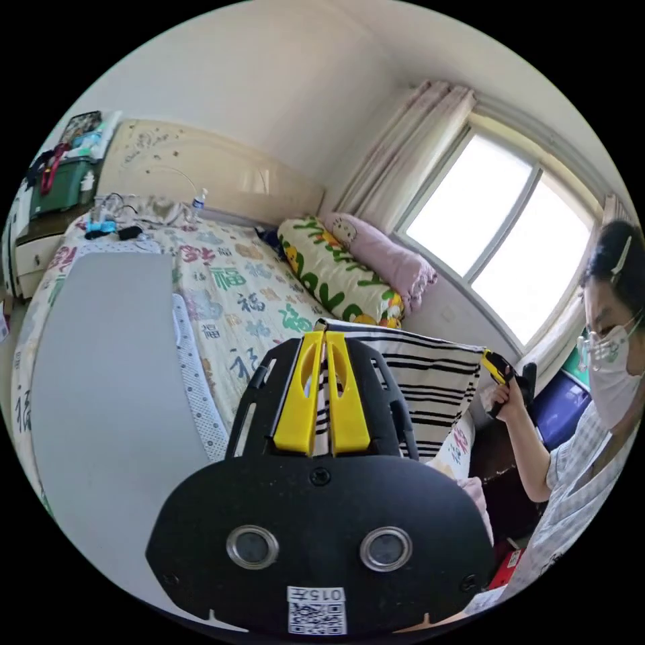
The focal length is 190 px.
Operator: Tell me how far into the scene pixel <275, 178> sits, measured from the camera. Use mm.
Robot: approx. 1236 millimeters
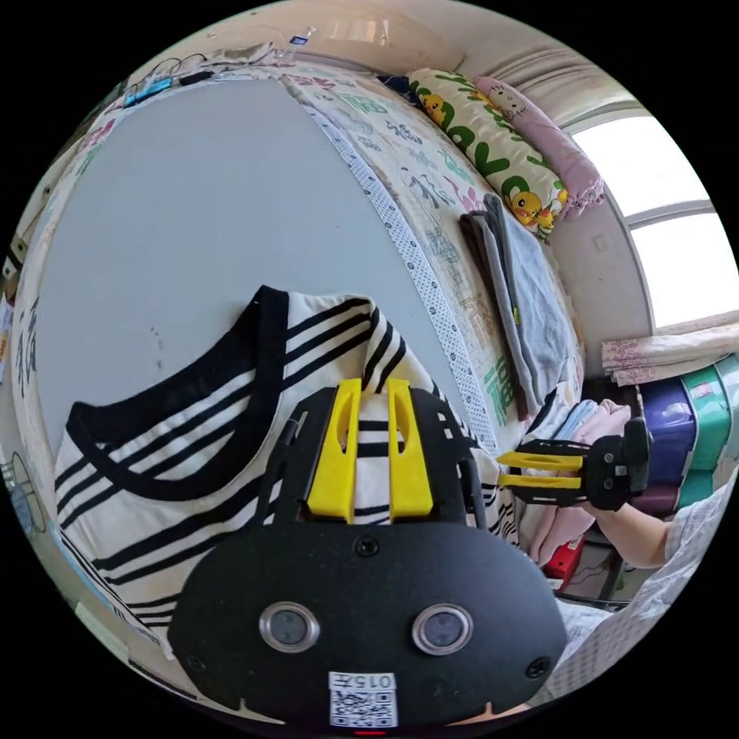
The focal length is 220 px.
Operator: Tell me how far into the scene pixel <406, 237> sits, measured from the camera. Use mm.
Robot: approx. 244 millimeters
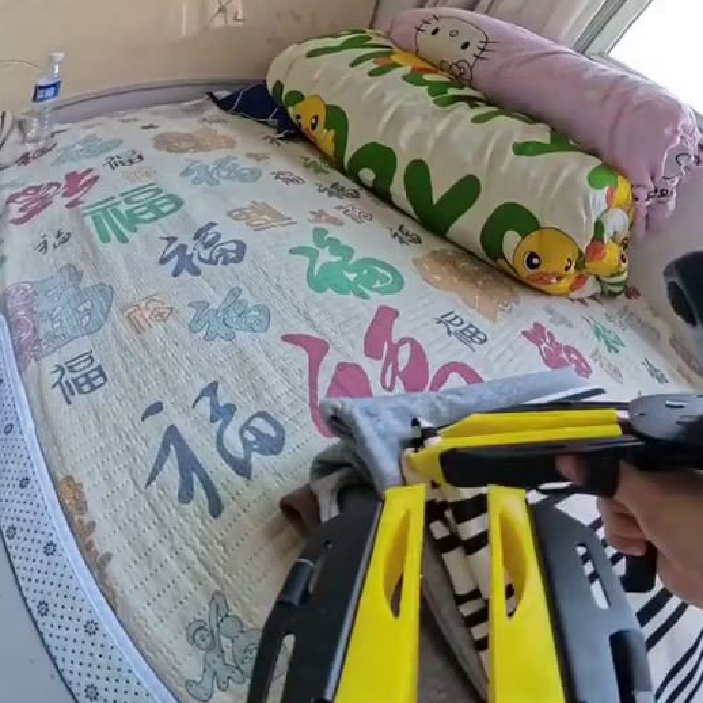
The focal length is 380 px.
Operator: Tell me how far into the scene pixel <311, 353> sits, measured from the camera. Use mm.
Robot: approx. 376 millimeters
